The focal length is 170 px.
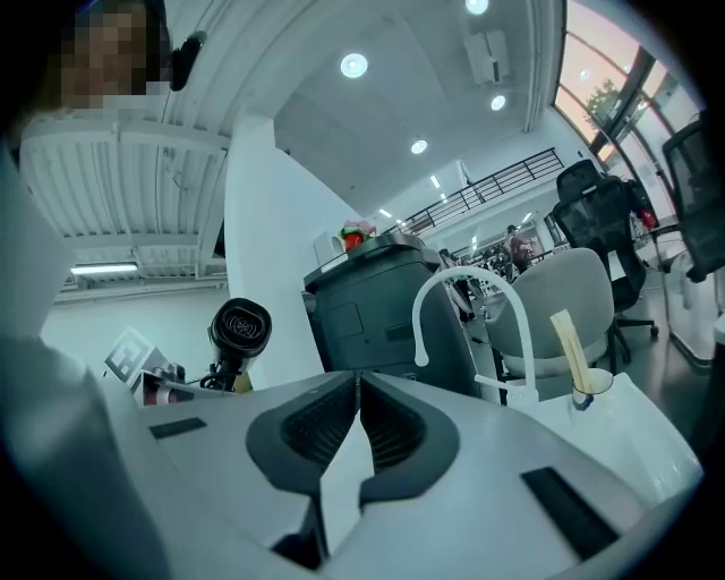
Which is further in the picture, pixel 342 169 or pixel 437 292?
pixel 342 169

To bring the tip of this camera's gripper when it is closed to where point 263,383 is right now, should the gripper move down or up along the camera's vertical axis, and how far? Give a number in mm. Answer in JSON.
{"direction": "down", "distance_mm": 281}

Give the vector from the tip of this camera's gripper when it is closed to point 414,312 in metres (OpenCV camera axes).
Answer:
(0.115, 0.002, 0.236)

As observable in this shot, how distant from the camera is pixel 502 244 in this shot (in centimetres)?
440.9

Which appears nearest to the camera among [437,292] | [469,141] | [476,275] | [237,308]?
[237,308]

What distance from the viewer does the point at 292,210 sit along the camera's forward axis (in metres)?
2.24

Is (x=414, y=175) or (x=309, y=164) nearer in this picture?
(x=309, y=164)

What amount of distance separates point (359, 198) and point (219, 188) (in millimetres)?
4937

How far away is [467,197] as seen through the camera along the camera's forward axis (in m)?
5.01

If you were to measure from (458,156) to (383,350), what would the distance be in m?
6.59

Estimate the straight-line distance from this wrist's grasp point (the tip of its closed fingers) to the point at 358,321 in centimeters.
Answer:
53.2

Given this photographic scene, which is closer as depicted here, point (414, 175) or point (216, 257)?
point (216, 257)

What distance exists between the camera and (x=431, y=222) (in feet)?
19.19

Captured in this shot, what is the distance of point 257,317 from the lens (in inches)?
7.15

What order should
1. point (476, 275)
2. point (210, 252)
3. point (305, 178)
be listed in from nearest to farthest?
point (476, 275) < point (210, 252) < point (305, 178)

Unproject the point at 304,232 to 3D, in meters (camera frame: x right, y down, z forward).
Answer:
(-0.808, -0.743, 2.276)

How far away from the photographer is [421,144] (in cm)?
399.6

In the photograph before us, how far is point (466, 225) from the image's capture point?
16.601 feet

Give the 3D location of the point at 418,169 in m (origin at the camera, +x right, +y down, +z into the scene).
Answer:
(1.889, -3.875, 4.899)

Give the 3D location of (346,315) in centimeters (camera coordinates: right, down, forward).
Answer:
(-6.2, 11.8, 66.5)

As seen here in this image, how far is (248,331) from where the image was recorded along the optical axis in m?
0.17

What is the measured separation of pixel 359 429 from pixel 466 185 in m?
7.55

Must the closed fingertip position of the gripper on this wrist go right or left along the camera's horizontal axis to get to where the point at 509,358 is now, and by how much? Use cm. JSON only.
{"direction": "right", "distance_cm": 56.0}

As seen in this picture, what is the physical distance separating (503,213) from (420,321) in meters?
6.09

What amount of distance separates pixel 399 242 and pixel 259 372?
25.42 inches

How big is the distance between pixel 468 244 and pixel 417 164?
3.12 metres

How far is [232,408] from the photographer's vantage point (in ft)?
0.16
